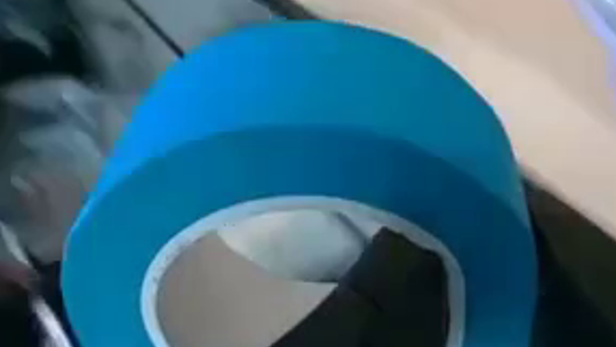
Using depth, how far is the blue tape roll at pixel (311,184) from point (550,42)? I need it in centimetres. A rough figure will do. Return JSON.
Answer:
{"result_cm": 17}
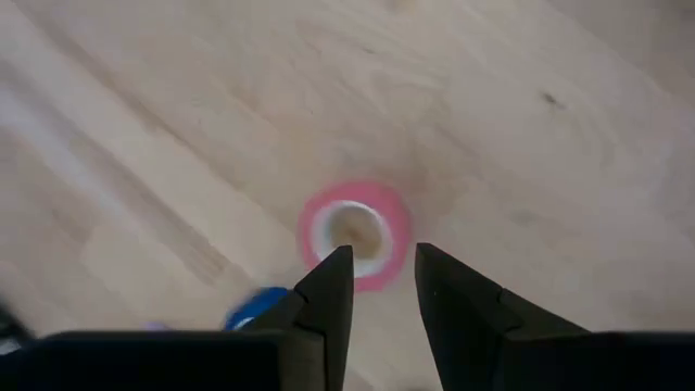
Using depth, how far is point (43,193) from point (357,218)? I need it in centimetres. A rough figure will do. Return JSON.
Answer:
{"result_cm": 27}
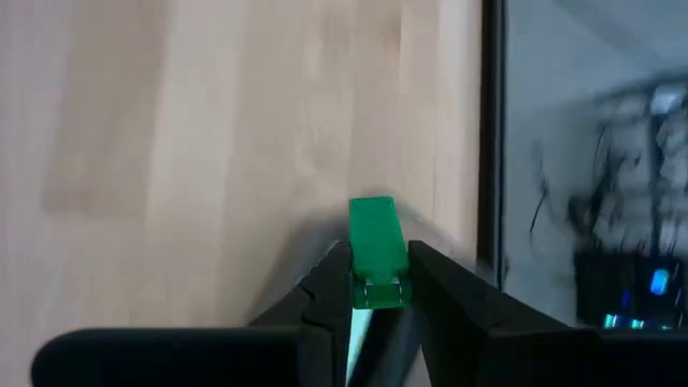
Using depth, how far is point (329,49) from the small green stapler at pixel (375,242)? I need it in centimetres. A rough figure will do. Return JSON.
Answer:
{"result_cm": 23}
